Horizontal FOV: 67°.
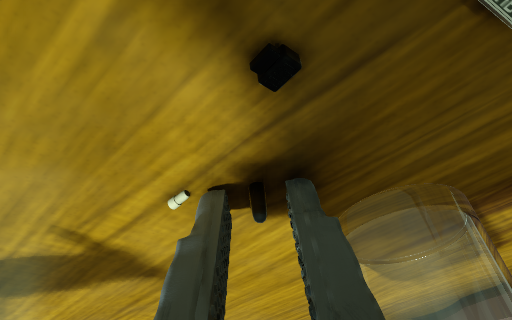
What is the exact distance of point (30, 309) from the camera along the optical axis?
264 mm

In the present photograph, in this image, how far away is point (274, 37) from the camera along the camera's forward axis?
11.1cm

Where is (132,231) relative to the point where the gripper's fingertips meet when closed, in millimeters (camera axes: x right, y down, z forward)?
(-62, 17, 25)

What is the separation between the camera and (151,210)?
17.8cm

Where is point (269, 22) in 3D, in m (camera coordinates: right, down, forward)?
(0.004, -0.038, 0.107)

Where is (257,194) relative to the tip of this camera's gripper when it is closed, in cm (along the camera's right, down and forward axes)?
(0.0, -0.4, -0.3)

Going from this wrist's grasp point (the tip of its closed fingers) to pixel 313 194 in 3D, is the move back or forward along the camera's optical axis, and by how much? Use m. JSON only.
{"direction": "back", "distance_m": 0.020}

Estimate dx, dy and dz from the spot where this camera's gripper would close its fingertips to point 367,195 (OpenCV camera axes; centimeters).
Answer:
(5.3, -0.1, 1.9)

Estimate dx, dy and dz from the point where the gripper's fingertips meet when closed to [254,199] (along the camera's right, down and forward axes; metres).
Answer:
(-0.002, -0.002, -0.004)

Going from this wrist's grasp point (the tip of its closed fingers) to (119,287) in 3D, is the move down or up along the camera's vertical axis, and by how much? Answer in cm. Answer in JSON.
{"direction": "down", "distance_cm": 6.3}

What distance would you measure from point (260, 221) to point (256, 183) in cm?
1.7

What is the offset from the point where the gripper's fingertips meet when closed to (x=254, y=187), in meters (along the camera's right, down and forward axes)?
(-0.002, -0.006, -0.001)

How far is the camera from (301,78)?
12.4 centimetres

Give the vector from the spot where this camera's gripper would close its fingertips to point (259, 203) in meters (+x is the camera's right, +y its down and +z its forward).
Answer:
(0.001, 0.000, -0.006)

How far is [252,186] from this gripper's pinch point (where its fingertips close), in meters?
0.007

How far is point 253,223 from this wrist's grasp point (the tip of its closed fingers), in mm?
33

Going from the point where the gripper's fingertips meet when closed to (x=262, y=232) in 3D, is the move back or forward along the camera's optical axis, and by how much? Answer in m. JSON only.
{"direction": "forward", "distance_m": 0.039}

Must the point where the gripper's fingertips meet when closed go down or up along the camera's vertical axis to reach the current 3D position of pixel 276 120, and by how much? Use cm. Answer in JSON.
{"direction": "up", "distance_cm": 3.2}
